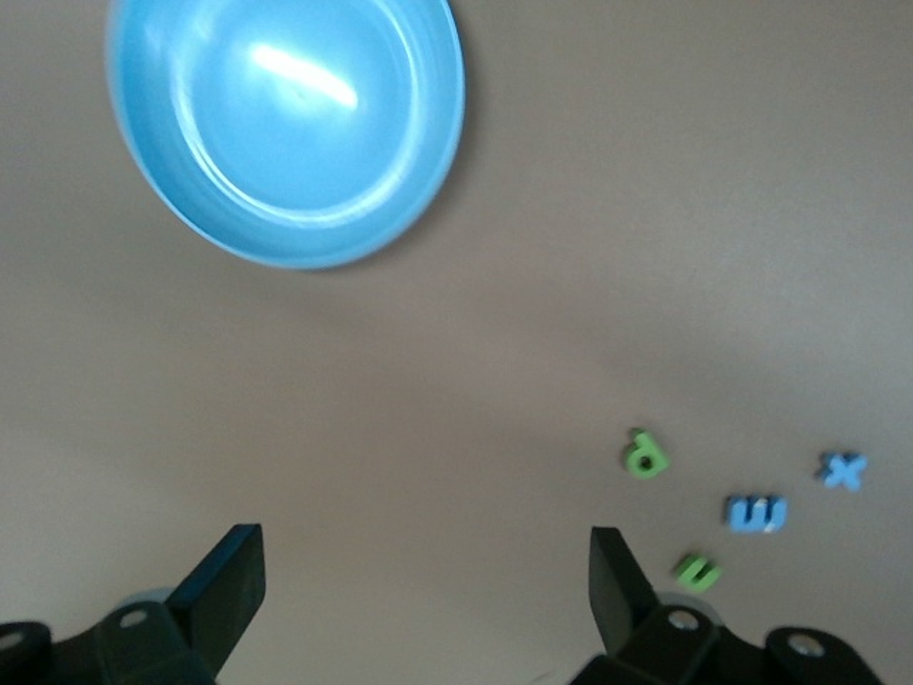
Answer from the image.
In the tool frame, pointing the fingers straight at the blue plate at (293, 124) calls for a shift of 90 mm to the left and 181 mm up.
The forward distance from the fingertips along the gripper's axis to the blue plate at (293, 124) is 181 mm.
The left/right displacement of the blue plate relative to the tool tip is 90 mm to the left.
